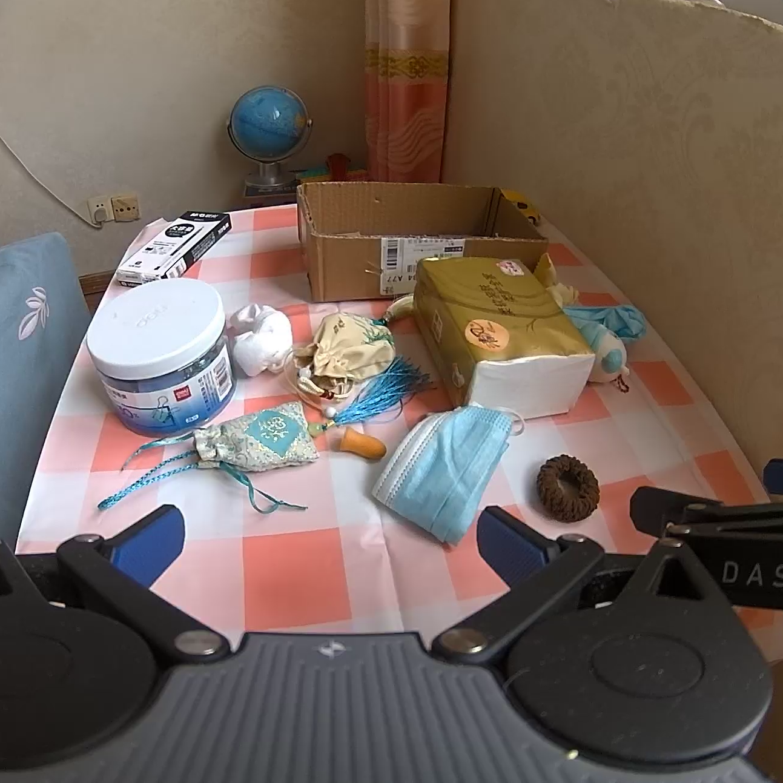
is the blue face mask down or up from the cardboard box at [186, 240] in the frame down
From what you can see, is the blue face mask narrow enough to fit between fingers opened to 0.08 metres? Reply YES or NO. YES
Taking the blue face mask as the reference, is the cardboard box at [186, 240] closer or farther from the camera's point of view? farther
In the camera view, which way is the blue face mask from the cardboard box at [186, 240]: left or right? right
